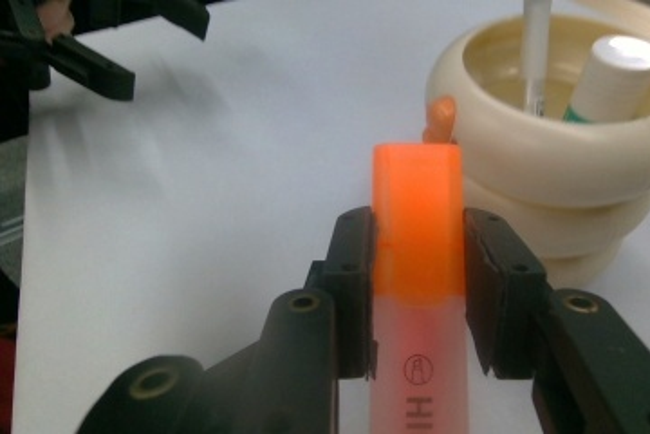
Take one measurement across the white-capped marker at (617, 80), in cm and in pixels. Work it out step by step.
True span ≈ 2.4 cm
Endpoints: (586, 65), (644, 94)
Span in pixels = √((644 - 586)² + (94 - 65)²) = 65 px
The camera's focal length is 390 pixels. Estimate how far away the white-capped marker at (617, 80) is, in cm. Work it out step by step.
Distance = focal length · true span / span in pixels = 390 · 2.4 / 65 = 14.4 cm
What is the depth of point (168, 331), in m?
0.189
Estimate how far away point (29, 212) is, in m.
0.242
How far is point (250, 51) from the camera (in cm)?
35.8
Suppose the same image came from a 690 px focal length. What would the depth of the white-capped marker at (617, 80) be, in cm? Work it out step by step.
Distance = focal length · true span / span in pixels = 690 · 2.4 / 65 = 25.5 cm
